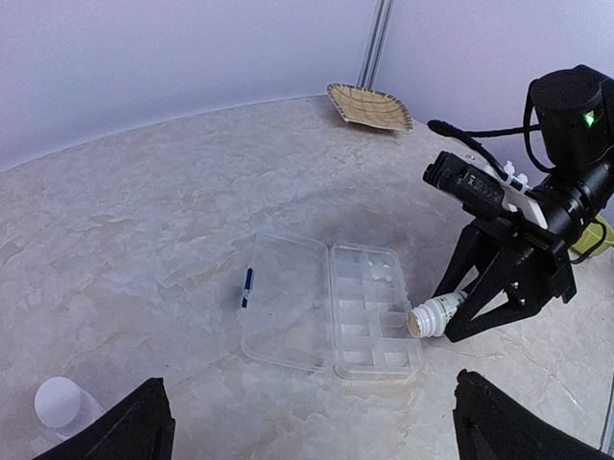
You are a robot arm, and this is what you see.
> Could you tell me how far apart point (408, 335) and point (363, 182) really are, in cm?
about 23.6 cm
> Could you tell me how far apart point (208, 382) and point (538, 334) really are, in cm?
about 31.4 cm
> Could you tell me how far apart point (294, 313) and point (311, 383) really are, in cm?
about 6.2 cm
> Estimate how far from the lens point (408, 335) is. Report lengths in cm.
about 26.6 cm
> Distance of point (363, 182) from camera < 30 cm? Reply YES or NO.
NO
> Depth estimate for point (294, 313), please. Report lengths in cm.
about 26.7 cm
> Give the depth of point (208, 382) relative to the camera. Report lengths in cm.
about 20.8 cm
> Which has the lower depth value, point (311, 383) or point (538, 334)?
point (311, 383)
